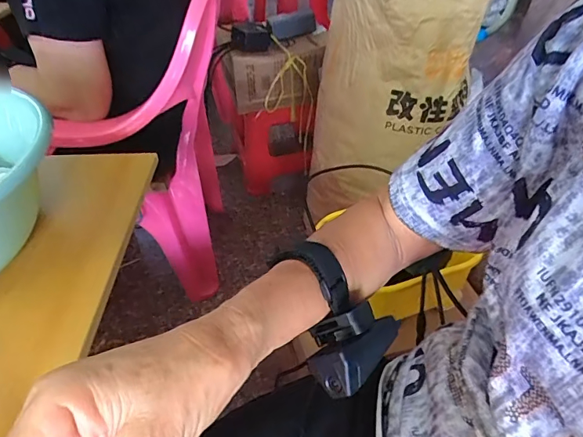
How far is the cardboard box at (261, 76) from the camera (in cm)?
118.8
